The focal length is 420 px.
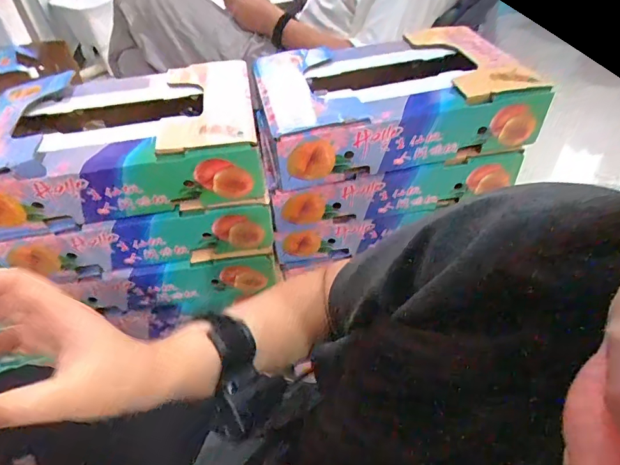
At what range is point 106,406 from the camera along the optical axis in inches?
10.67

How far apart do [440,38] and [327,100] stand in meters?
0.341

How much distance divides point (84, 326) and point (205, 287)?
445 millimetres

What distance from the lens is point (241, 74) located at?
0.679m

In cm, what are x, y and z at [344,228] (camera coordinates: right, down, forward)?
(6.0, -0.6, 73.6)

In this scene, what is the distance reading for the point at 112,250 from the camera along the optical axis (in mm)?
637

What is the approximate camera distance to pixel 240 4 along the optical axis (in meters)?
0.953

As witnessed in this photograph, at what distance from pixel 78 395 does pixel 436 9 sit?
1.083 meters

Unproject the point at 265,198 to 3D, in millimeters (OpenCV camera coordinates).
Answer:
(-67, -50, 634)

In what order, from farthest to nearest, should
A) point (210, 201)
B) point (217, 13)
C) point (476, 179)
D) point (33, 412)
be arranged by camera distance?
point (217, 13) > point (476, 179) > point (210, 201) > point (33, 412)

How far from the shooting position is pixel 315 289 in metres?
0.418

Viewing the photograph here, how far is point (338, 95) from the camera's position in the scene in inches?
24.72

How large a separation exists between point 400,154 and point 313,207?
0.160 meters

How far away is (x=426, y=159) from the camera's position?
0.636 m

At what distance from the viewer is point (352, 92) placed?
0.625 m

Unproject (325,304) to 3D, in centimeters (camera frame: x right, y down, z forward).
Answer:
(1.6, 7.1, 41.1)

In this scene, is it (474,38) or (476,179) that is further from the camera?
(474,38)

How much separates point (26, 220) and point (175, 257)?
0.205m

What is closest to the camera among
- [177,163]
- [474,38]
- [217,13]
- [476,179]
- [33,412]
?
[33,412]

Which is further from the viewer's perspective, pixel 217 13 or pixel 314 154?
pixel 217 13

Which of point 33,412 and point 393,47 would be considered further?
point 393,47

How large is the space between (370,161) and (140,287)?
42.5 centimetres

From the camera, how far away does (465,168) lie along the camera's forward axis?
2.191 ft
